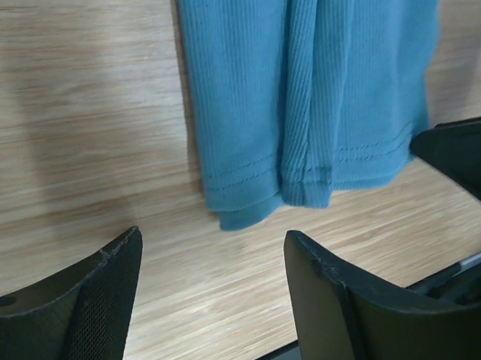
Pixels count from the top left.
[INFO] tool tip to the ribbed teal cloth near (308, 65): 83 millimeters
